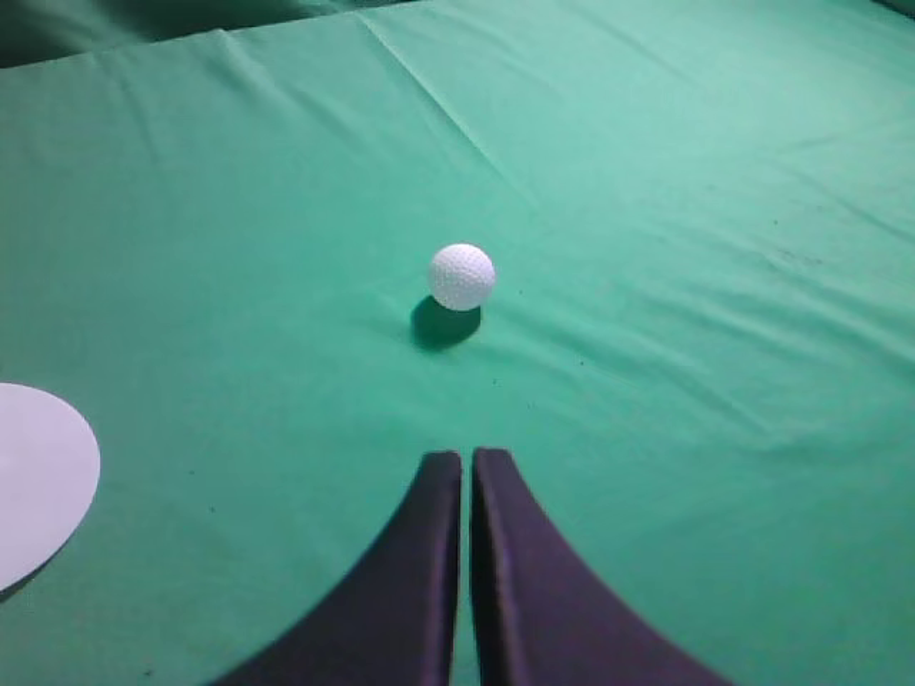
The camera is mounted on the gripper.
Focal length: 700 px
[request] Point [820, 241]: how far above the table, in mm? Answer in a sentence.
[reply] Relative to the table, the height of point [820, 241] is 0 mm.
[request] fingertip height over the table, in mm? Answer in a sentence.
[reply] To bring its tips level with the table, the hand must descend 200 mm.
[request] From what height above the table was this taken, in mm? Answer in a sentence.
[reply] The camera is 309 mm above the table.
